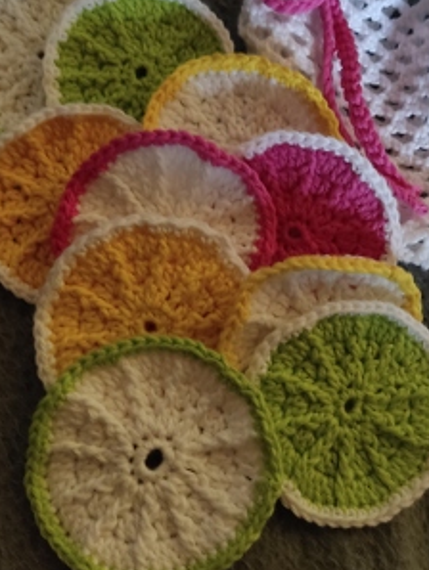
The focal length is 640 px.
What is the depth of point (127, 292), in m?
0.27
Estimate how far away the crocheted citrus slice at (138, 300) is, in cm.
27.1
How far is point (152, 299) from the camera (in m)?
0.27
